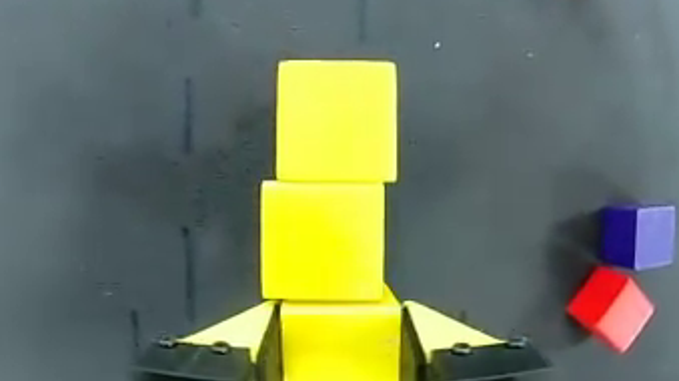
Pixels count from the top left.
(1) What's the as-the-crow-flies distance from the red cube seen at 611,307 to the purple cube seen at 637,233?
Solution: 37 mm
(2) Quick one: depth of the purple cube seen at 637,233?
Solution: 162 mm
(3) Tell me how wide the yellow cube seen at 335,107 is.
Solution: 29 mm
